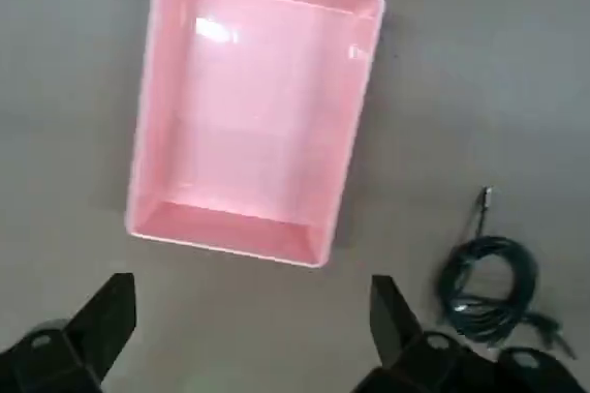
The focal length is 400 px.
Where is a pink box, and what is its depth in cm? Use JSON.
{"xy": [254, 103], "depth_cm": 53.1}
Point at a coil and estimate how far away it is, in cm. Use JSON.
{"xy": [491, 278], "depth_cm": 58.5}
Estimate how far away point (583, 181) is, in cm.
54.9
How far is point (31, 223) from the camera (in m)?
0.57
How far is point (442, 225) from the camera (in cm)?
56.7
